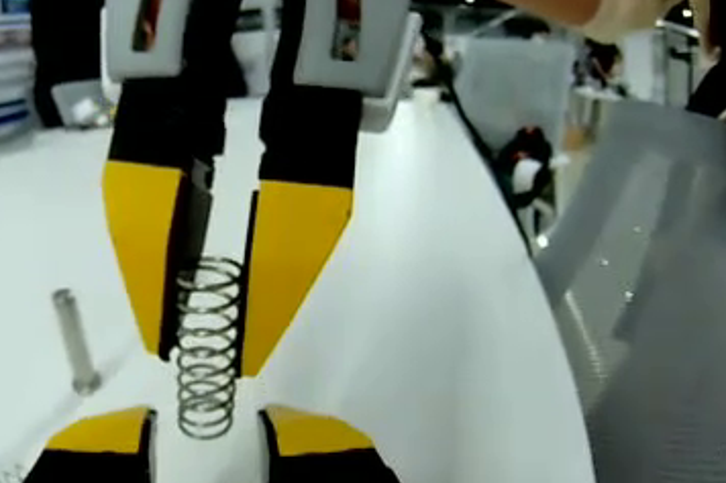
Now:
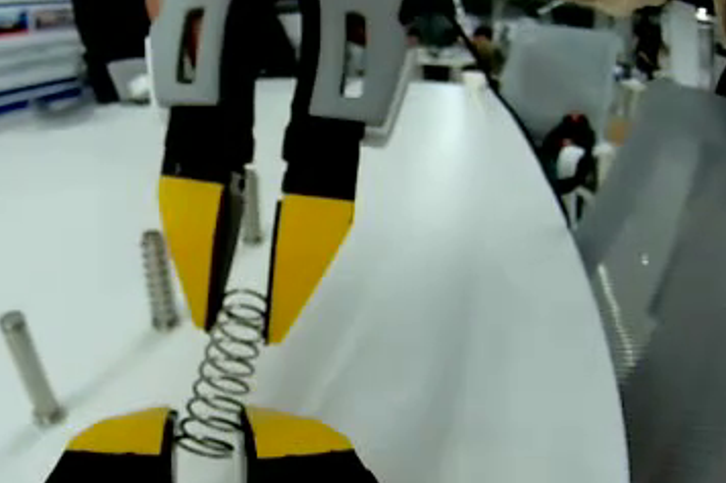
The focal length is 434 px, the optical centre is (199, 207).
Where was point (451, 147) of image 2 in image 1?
[403, 168]
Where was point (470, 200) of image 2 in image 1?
[423, 228]
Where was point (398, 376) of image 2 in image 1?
hidden
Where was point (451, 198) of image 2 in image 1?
[404, 226]
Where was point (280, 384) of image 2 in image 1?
[210, 458]
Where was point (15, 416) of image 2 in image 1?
out of view
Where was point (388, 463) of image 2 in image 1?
out of view
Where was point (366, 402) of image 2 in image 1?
hidden
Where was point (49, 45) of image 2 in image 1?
out of view
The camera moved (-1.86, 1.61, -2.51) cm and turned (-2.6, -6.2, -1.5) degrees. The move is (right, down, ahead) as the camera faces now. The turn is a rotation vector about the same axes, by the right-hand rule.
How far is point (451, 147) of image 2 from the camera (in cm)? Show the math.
Same point in image 1: (403, 168)
Lens distortion: too large to triangulate
Depth by eye ≈ 55.3 cm
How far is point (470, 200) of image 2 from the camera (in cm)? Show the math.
Same point in image 1: (423, 228)
Lens distortion: too large to triangulate
Depth by eye ≈ 36.9 cm
